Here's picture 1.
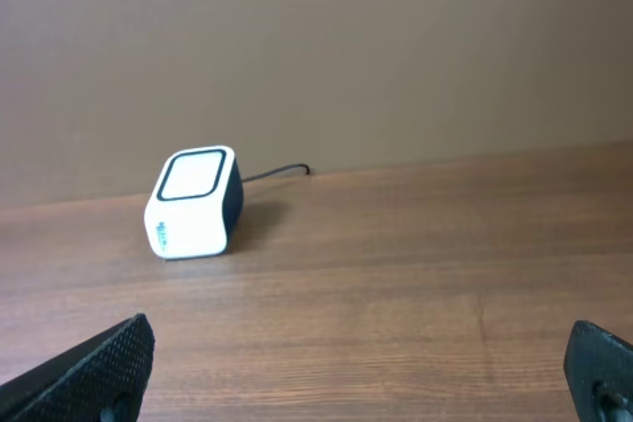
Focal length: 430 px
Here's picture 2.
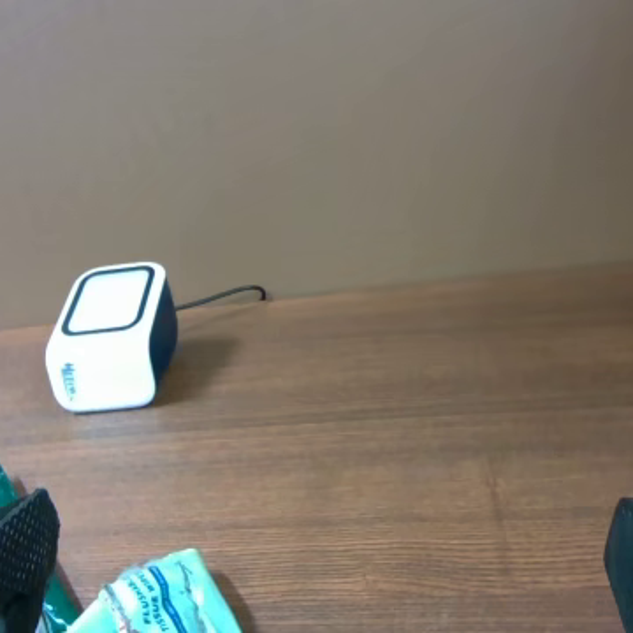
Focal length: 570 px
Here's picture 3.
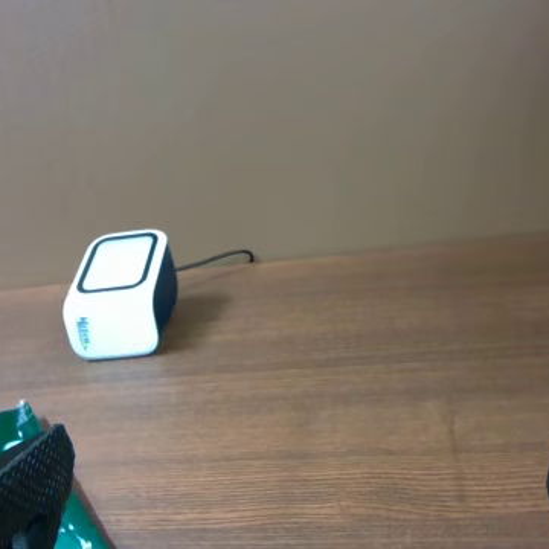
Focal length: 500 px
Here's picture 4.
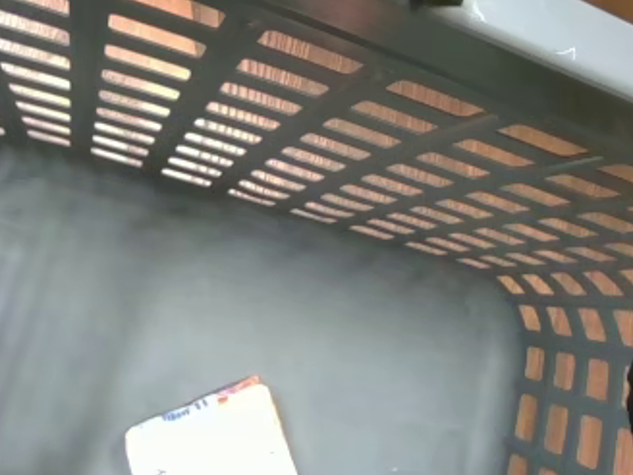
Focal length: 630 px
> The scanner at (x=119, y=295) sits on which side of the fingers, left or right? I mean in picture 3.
left
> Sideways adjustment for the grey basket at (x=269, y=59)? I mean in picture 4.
left by 0.4 inches
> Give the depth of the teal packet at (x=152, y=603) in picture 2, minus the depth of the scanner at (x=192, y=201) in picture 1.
-8.4 inches
